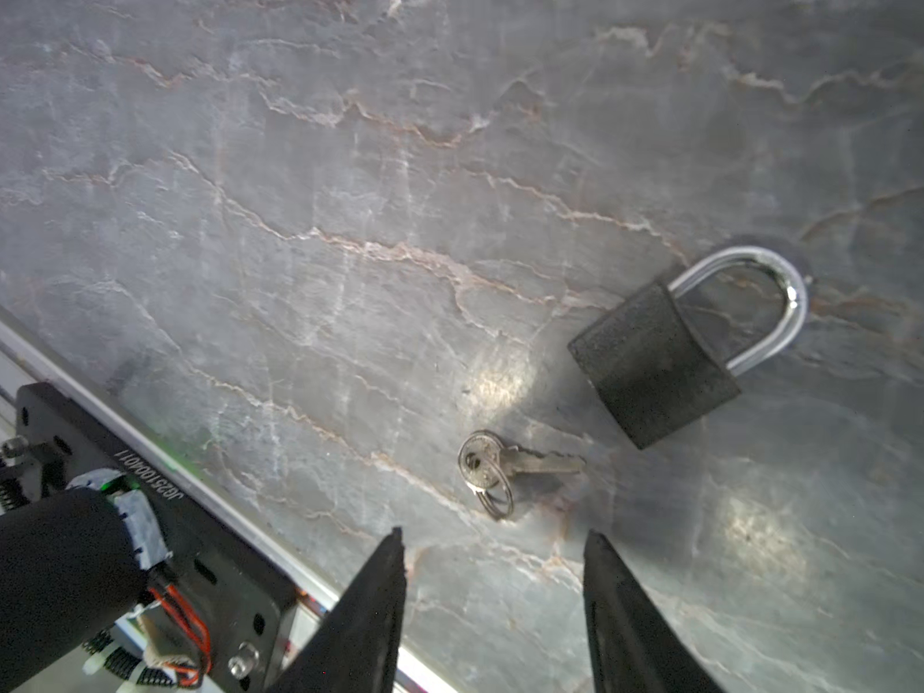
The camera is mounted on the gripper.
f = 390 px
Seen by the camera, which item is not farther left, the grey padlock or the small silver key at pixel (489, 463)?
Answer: The grey padlock
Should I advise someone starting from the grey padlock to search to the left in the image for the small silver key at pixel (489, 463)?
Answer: Yes
